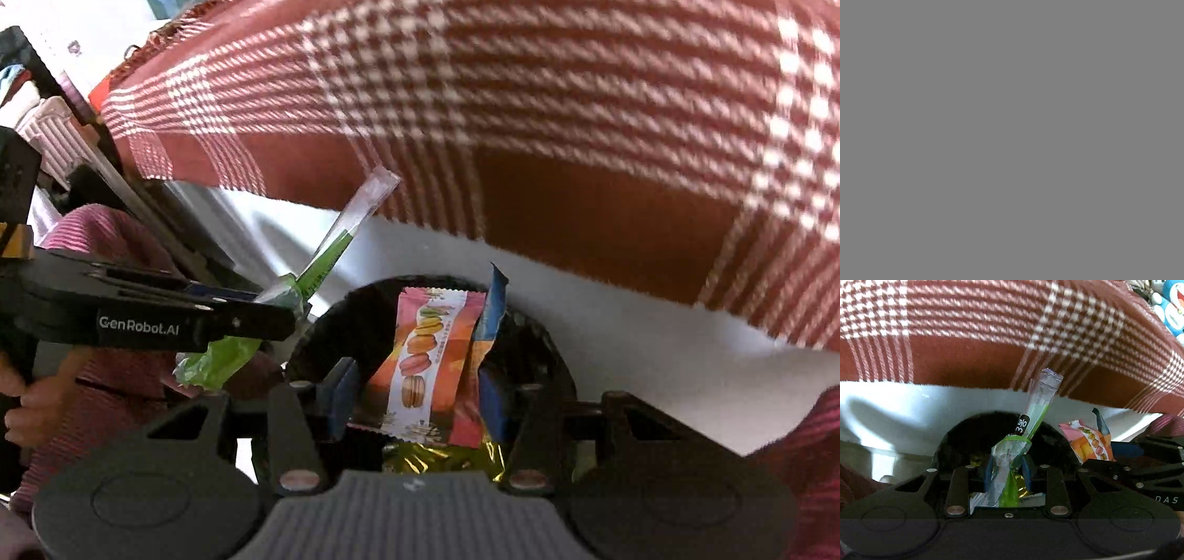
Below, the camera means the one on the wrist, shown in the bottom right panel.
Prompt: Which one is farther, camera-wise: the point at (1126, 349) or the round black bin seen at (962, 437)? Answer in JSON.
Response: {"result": "round black bin seen at (962, 437)"}

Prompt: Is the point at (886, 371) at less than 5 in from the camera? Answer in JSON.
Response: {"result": false}

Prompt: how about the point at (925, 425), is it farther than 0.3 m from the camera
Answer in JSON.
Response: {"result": true}

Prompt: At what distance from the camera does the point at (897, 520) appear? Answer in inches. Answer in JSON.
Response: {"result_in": 1.9}

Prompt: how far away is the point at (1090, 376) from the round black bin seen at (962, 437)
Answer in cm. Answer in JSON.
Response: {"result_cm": 24.5}

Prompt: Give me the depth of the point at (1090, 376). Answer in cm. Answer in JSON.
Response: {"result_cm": 20.5}

